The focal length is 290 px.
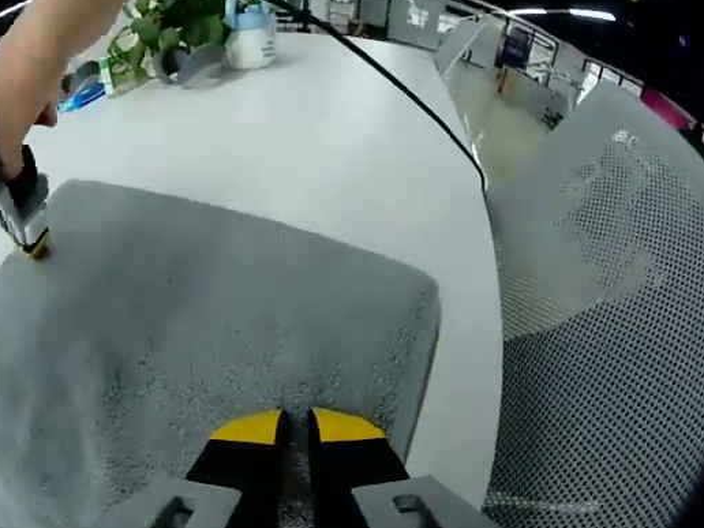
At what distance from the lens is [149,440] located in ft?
0.282

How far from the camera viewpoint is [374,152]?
27.7 cm

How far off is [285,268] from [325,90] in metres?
0.372

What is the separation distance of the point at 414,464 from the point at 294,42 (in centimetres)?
118.9

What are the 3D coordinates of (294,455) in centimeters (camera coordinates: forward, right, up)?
(9.8, -2.1, -7.8)

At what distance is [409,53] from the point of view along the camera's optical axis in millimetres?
947

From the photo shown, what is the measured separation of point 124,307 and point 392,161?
254 mm

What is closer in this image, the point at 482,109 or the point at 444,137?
the point at 444,137

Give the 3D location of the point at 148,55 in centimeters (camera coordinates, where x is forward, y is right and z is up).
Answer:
(36.9, -39.7, 45.5)

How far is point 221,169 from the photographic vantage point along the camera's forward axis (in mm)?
226

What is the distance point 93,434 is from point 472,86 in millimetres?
5692

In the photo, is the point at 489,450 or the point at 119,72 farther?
the point at 119,72

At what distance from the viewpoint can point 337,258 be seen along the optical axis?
171 mm

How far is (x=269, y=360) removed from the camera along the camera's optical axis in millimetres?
121

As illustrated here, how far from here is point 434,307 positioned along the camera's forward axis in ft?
0.540

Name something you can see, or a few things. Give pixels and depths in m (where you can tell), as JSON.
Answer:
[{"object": "white bottle", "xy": [248, 41], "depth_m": 0.434}, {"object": "black cable", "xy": [394, 85]}, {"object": "leafy potted plant", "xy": [176, 17]}, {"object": "white table", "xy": [333, 153], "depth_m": 0.263}, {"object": "mesh chair", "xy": [613, 344]}]

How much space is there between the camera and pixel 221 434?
7.7 centimetres

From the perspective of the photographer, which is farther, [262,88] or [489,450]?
[262,88]
